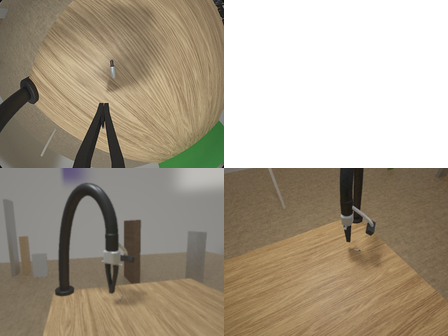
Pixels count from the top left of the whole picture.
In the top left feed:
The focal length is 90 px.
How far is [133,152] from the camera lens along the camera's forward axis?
321mm

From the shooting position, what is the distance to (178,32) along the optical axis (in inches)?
4.76

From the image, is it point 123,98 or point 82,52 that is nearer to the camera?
point 82,52

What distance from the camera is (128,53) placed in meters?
0.15

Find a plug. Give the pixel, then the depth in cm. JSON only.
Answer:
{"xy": [112, 69], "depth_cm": 15.3}

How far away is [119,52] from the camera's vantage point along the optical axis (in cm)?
14.9

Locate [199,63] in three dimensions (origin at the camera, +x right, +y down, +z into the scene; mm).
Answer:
(238, -55, 141)

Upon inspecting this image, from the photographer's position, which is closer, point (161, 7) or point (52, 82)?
point (161, 7)

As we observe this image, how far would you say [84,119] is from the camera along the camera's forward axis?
0.22 m

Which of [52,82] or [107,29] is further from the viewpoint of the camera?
[52,82]

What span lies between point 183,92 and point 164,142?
0.924ft

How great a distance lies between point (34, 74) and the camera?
17.1 cm

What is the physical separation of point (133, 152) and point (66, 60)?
47.1cm

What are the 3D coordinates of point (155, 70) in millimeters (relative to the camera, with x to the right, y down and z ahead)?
(88, -28, 159)

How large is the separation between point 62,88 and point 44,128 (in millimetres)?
2412

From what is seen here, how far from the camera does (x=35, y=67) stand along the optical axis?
0.16 metres

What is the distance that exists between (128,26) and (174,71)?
13.7cm

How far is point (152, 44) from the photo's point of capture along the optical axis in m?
0.14
